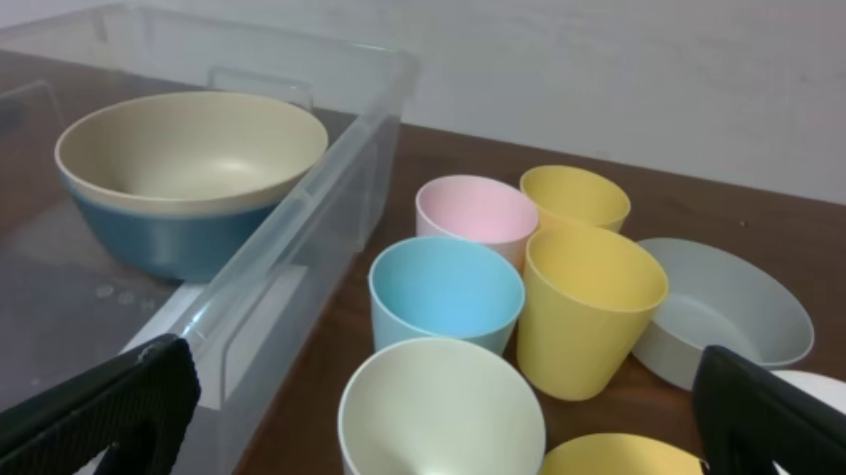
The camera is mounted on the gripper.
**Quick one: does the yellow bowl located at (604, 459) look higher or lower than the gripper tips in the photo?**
Lower

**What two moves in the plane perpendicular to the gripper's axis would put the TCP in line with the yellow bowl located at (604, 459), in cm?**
7.4cm to the right, then 13.2cm down

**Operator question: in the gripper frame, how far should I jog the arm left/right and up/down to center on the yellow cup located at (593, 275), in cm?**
9.5cm to the right, then 10.8cm down

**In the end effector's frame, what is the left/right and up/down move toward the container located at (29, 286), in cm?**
25.8cm to the left, then 11.7cm down

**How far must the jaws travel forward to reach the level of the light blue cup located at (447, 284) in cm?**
17.6cm

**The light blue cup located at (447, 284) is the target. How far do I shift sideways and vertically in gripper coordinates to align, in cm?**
0.5cm to the right, then 9.9cm down

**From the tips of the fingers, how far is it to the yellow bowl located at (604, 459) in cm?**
17.6cm

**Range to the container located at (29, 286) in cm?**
32.5cm

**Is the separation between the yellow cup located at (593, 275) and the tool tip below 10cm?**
No

